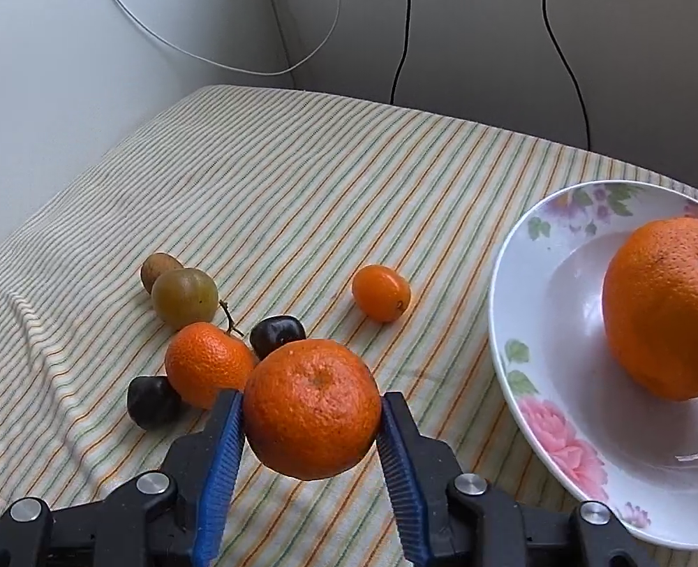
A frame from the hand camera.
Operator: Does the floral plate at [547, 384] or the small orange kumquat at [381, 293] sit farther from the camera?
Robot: The small orange kumquat
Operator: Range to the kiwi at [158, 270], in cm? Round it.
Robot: ~22 centimeters
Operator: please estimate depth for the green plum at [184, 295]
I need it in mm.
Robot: ~197 millimeters
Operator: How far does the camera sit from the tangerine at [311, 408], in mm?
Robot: ~103 millimeters
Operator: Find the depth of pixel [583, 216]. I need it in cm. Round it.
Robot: ~19 centimeters
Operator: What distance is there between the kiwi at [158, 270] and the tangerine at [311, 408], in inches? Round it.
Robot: ~6 inches
